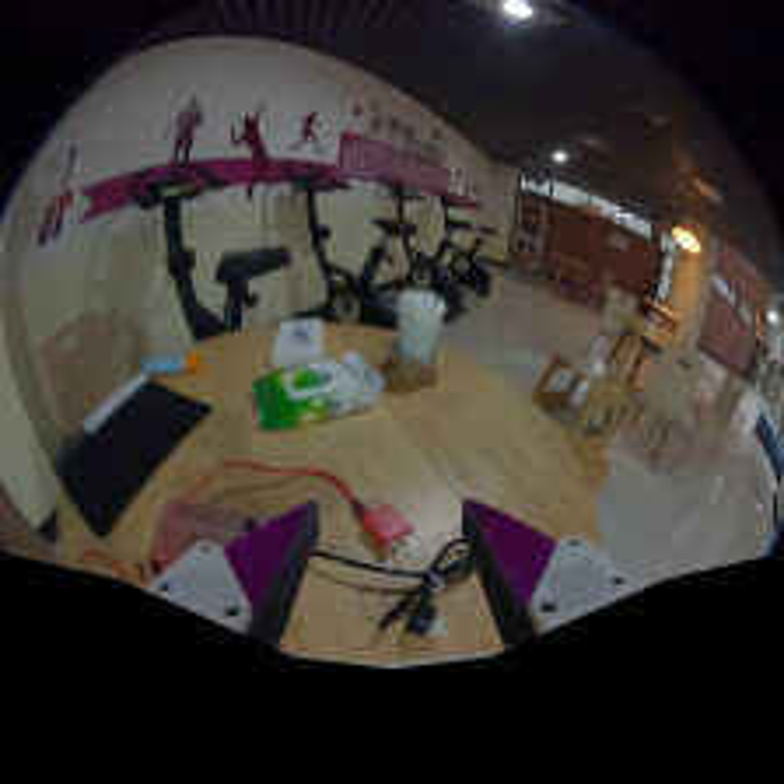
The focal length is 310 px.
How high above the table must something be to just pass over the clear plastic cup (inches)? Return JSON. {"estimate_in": 6.1}
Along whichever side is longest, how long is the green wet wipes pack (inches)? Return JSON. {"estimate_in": 7.9}
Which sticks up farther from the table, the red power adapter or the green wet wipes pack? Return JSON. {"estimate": "green wet wipes pack"}
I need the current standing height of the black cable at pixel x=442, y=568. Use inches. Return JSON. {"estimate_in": 1.6}
